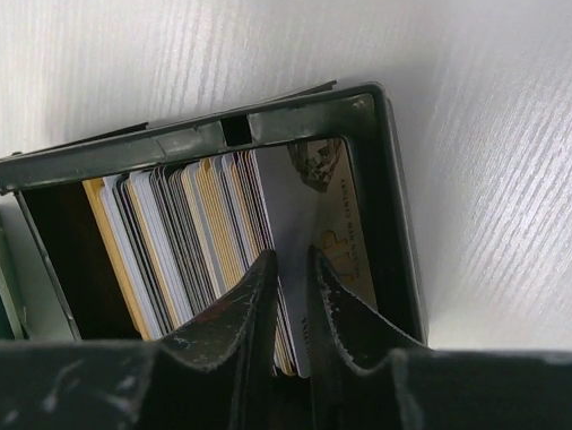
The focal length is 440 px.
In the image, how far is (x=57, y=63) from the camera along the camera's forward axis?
212mm

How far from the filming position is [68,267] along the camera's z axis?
0.184 meters

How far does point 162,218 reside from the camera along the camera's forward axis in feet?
0.515

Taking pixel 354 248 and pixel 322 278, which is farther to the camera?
pixel 354 248

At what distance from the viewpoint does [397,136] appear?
0.168 m

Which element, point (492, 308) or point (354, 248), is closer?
point (354, 248)

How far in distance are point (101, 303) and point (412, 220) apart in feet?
0.448

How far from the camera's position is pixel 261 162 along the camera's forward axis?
0.137 m

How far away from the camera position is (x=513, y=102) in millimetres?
150

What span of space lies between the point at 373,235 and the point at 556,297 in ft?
0.311

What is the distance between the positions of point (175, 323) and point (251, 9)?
12.7 cm

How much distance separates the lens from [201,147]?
12.7 centimetres

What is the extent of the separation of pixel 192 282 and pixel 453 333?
0.368 feet

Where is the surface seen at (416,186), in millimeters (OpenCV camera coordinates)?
(52, -11, 173)

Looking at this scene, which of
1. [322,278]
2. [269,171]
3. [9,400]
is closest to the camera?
[9,400]

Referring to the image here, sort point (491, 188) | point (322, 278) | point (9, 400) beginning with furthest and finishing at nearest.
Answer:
point (491, 188)
point (322, 278)
point (9, 400)

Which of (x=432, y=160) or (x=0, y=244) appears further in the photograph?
(x=0, y=244)

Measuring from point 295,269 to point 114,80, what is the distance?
0.128 meters

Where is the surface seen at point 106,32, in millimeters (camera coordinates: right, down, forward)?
(-80, -81, 197)

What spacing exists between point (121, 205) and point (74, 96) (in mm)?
89

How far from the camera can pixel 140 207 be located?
0.518 feet

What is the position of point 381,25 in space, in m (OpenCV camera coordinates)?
(0.035, -0.069, 0.156)

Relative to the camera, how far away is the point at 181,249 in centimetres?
16.1
